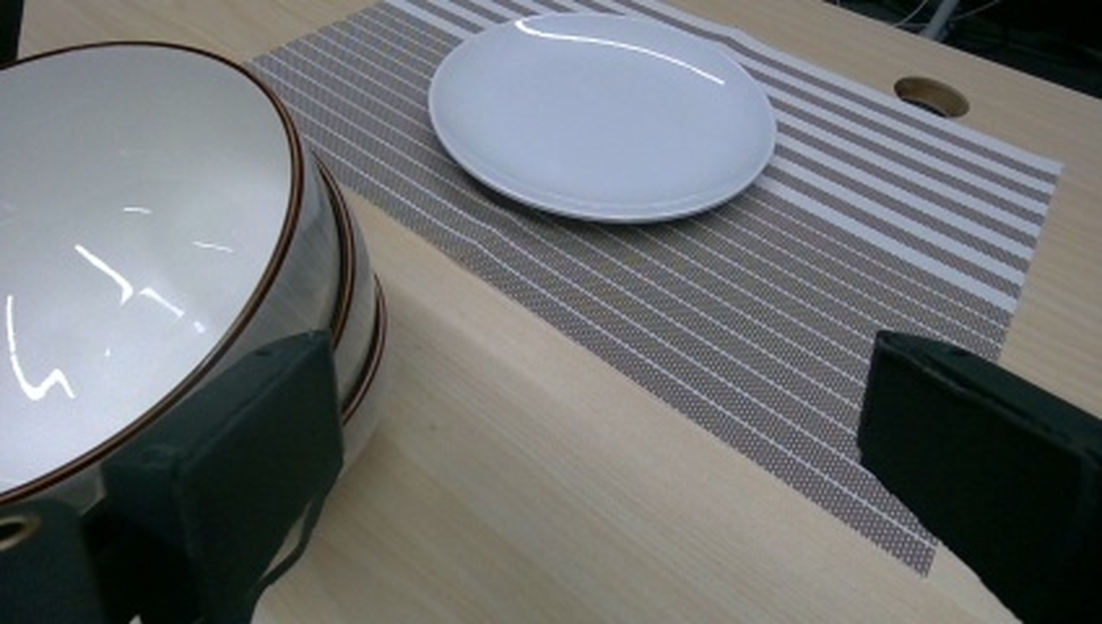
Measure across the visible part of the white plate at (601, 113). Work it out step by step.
Real span: about 19.7 cm
Opposite edges: (432, 117), (773, 117)
Span in pixels = 773 - 432 = 341 px
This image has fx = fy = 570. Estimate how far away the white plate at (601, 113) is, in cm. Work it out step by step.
Depth = focal length * real span / span in pixels = 570 * 19.7 / 341 = 32.9 cm
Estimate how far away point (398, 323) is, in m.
0.250
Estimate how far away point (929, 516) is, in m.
0.078
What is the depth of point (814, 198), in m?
0.316
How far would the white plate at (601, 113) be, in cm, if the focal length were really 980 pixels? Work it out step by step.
Depth = focal length * real span / span in pixels = 980 * 19.7 / 341 = 56.6 cm
